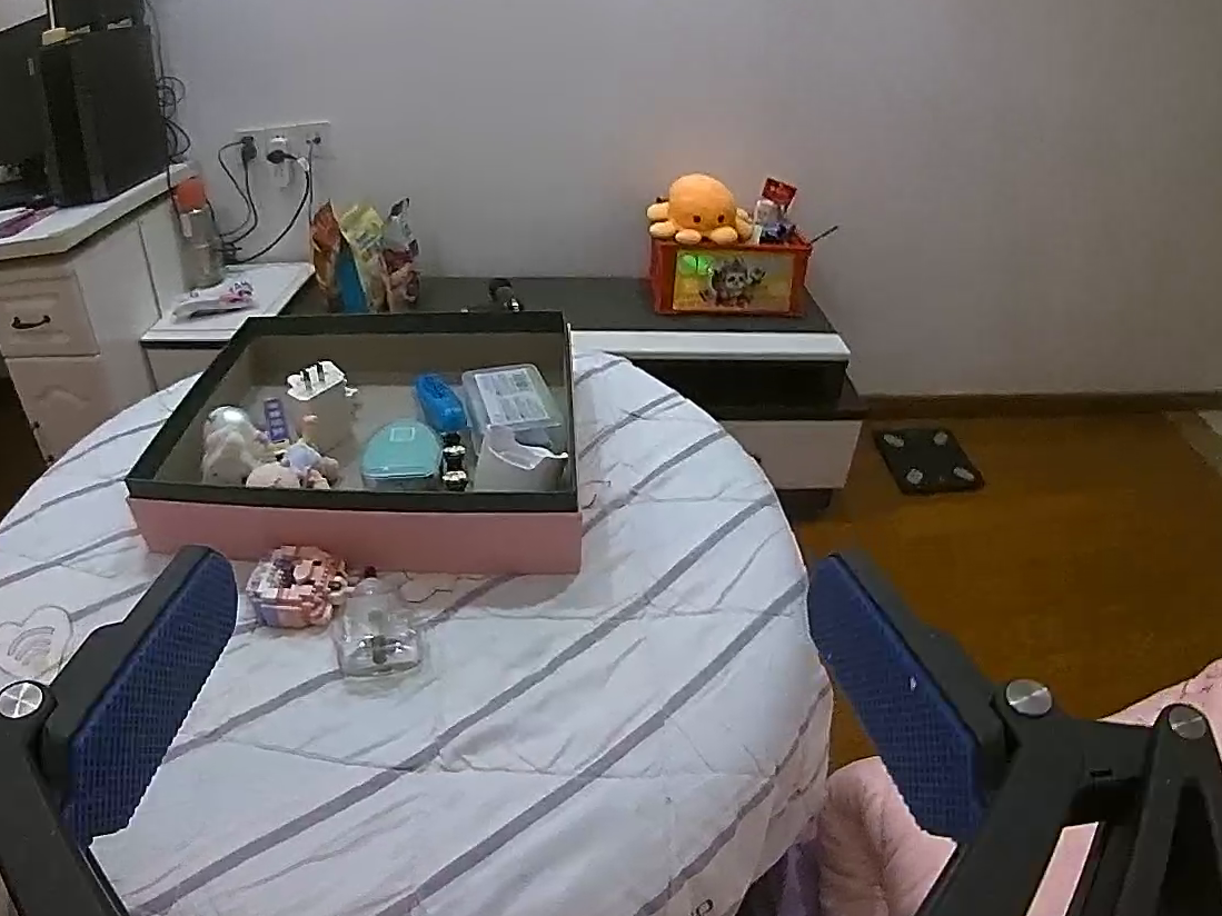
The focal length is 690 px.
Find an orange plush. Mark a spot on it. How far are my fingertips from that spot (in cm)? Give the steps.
Where the fingertips would meet: at (523, 550), depth ≈ 12.9 cm
Orange plush: at (699, 208), depth ≈ 130.3 cm
Ahead = object depth - fingertip depth = 130.3 - 12.9 = 117.4 cm
Right of the fingertips ≈ 36.0 cm
Down from the fingertips ≈ -33.9 cm
Distance = √(ahead² + right² + down²) = √(117.4² + 36.0² + (-33.9)²) = 127.4 cm
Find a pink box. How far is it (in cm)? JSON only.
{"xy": [440, 529], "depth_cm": 36.9}
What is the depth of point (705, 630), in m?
0.333
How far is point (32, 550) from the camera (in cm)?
37.8
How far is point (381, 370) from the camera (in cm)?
58.2
